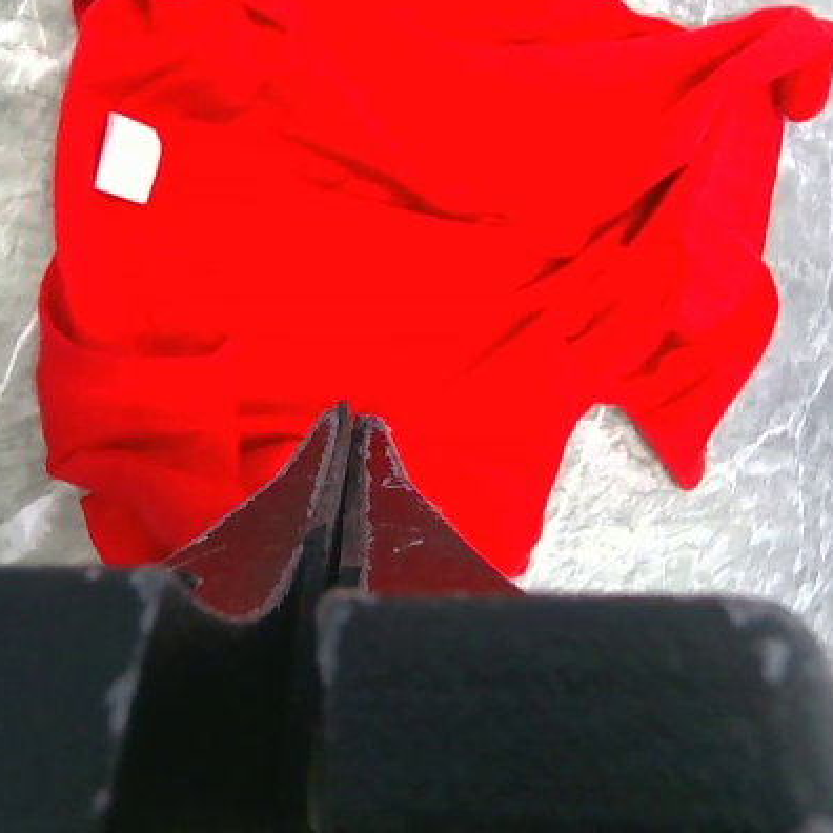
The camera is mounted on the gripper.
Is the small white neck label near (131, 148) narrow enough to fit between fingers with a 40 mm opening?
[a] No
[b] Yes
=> b
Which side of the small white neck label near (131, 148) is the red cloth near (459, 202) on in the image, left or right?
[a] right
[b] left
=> a
